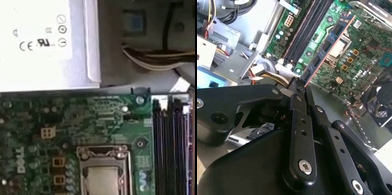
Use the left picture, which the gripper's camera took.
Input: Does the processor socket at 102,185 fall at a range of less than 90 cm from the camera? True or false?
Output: true
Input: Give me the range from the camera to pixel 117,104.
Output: around 36 cm
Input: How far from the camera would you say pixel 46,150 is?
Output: around 38 cm
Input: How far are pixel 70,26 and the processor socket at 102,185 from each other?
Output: around 19 cm
